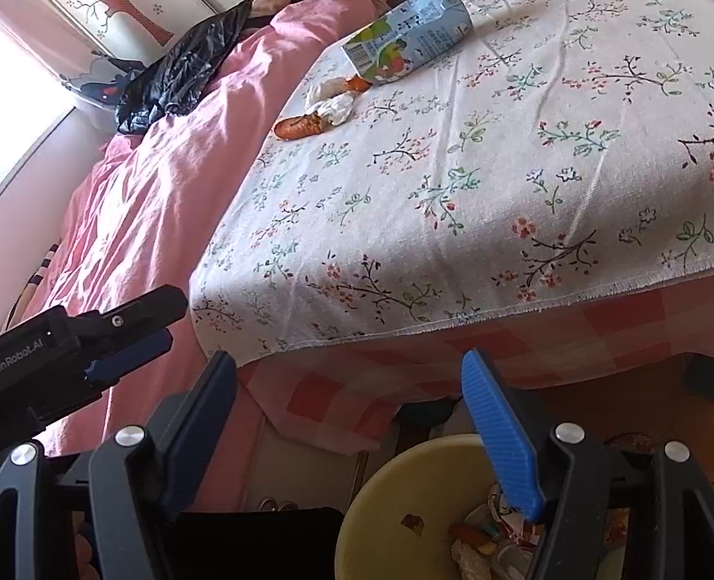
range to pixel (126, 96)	1185 millimetres
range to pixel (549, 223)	167 millimetres
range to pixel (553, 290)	190 millimetres
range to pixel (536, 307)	204 millimetres
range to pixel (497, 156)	200 millimetres
